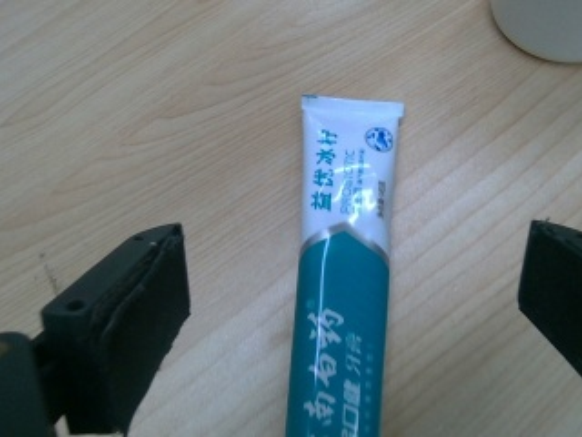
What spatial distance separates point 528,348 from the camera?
5.62 inches

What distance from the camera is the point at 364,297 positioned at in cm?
14.1

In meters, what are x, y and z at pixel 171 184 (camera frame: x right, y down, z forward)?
(-0.056, -0.016, 0.191)

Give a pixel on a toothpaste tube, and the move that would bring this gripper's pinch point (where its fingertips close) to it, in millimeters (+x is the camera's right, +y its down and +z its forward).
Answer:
(346, 274), offset (4, 13, 30)

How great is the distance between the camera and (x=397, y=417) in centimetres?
14.4

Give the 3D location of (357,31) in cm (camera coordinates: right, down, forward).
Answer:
(3.4, -9.5, 19.9)

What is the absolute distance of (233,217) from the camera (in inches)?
7.11

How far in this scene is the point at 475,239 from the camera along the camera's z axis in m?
0.159

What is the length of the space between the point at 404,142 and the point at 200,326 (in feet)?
0.394

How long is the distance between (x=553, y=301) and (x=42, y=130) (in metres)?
0.239

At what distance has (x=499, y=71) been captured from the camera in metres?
0.179

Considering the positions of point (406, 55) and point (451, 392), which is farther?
point (406, 55)

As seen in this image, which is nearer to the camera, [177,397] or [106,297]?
[106,297]

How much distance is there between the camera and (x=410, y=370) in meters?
0.148

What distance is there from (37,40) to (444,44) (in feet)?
0.745

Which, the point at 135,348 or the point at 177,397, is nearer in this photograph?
the point at 135,348

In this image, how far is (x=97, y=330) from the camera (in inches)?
2.49

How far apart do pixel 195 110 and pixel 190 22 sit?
57mm
